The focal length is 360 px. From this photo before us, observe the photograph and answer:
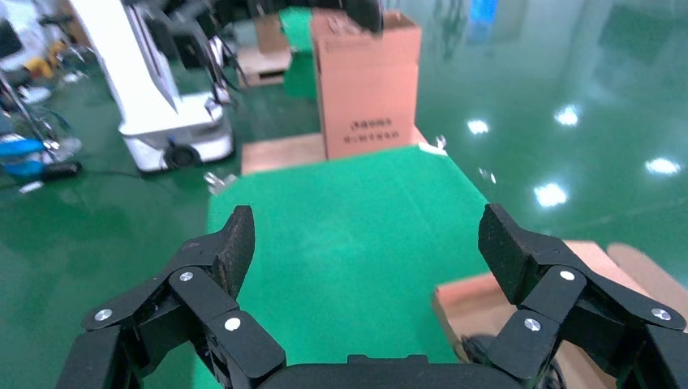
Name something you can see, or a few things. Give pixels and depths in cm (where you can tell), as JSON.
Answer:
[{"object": "tall cardboard carton", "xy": [368, 80]}, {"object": "box", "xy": [479, 305], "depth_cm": 55.4}]

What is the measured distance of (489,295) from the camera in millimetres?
562
